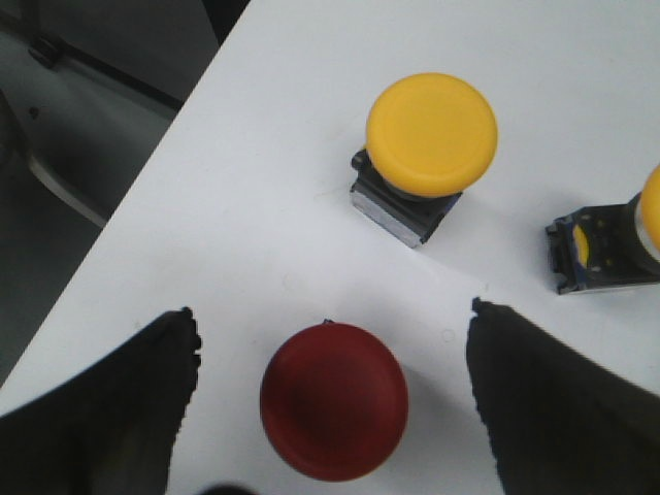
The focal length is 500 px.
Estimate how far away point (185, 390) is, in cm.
11.0
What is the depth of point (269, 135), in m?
0.228
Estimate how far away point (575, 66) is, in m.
0.236
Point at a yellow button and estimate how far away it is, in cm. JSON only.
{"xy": [431, 126], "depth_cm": 14.8}
